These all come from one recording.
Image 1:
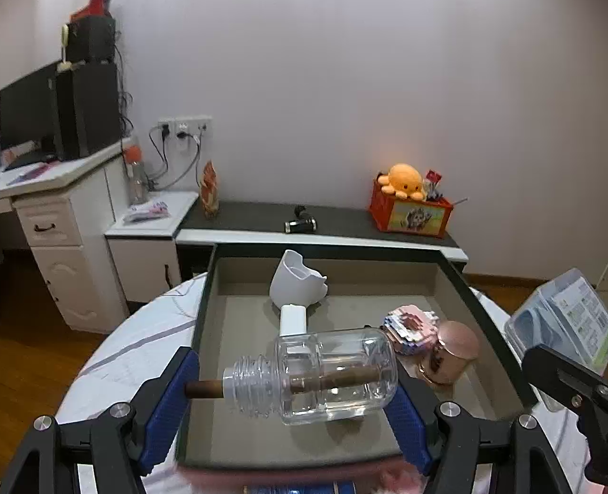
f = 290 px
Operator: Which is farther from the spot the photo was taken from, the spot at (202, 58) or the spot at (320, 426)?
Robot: The spot at (202, 58).
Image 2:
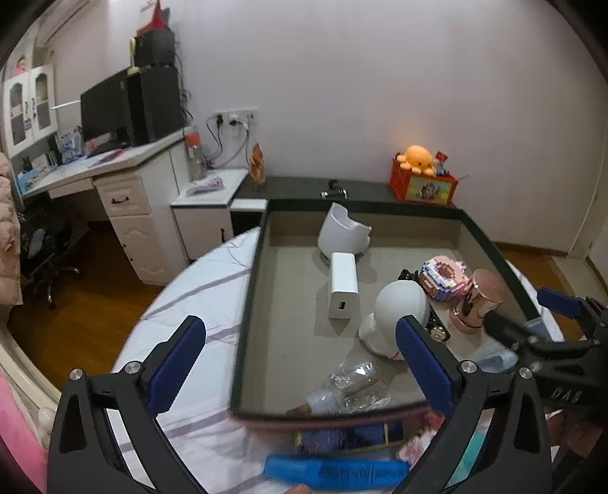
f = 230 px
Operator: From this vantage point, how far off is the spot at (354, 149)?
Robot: 114.3cm.
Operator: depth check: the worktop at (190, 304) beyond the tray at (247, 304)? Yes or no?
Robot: Yes.
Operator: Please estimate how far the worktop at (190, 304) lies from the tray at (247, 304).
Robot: 9.5cm.
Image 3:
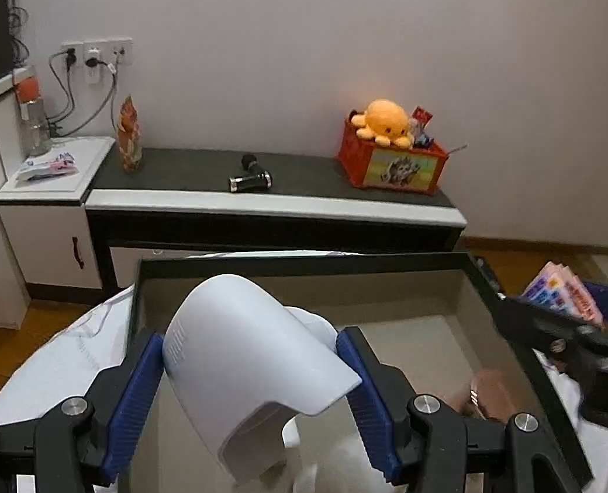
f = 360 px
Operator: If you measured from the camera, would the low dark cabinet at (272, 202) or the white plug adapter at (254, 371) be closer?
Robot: The white plug adapter.
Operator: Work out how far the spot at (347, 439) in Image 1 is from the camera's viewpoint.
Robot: 19.1cm.
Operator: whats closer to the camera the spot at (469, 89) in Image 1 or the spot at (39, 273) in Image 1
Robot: The spot at (469, 89) in Image 1.
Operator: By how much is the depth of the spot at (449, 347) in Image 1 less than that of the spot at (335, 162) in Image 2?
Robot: 98.3cm.
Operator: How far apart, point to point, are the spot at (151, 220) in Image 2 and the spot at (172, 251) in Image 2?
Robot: 21.9cm.
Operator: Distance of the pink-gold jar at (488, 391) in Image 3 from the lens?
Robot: 19.7cm.
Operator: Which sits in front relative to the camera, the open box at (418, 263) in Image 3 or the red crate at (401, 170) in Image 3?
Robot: The open box.
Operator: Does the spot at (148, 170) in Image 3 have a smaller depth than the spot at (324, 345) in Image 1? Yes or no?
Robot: No.
